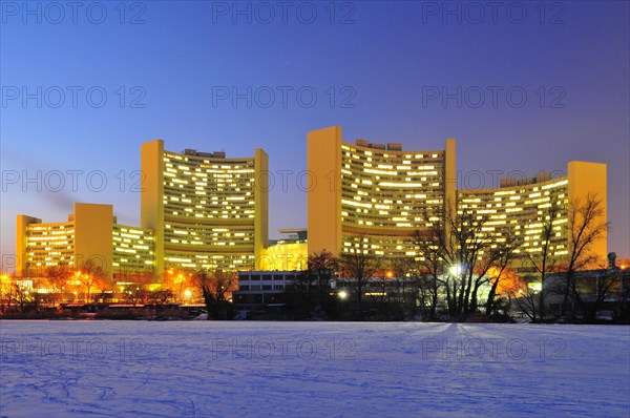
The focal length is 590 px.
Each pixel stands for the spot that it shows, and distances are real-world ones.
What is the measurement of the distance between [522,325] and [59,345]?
2852 cm

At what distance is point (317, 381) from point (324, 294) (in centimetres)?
5087

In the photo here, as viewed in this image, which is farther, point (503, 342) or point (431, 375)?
point (503, 342)

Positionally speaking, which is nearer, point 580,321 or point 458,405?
point 458,405

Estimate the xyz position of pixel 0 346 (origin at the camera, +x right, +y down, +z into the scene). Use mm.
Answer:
(-11737, 5114, 22016)

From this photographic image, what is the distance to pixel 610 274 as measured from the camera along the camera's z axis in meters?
45.7

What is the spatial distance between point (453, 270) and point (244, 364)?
39.1 metres

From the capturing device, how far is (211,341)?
914 inches

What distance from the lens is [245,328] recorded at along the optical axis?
34.9 m

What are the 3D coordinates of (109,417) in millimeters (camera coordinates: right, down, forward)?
(-3045, 3092, 8750)

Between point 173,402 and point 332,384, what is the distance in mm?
3346

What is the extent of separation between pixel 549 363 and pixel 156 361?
34.3 feet

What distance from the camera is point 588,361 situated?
16.0 meters

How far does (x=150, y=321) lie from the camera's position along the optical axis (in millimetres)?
50312

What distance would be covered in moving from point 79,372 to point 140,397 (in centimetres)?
428

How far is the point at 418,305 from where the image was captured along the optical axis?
5978 cm

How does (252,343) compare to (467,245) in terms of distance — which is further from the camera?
(467,245)

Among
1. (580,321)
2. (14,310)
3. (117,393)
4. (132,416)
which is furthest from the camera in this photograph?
(14,310)

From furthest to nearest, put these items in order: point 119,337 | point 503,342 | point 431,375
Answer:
point 119,337 > point 503,342 > point 431,375

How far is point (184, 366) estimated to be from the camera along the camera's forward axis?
1494 cm

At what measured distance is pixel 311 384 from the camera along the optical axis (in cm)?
1189

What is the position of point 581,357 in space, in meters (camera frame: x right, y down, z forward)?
(7.70, 4.30, 17.06)

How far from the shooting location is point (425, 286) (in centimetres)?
5209
